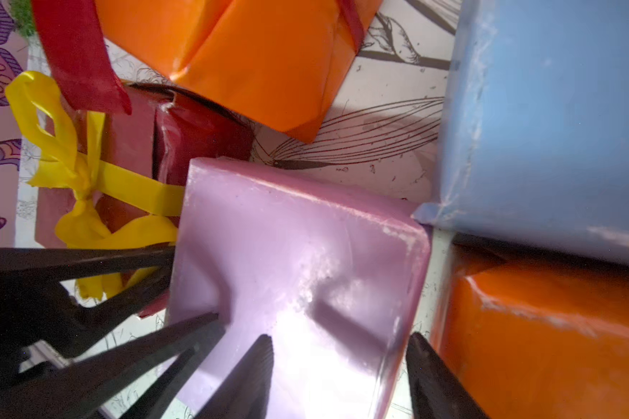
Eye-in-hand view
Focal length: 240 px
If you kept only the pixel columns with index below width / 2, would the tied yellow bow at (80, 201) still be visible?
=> Yes
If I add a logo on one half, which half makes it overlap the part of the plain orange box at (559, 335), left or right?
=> Right
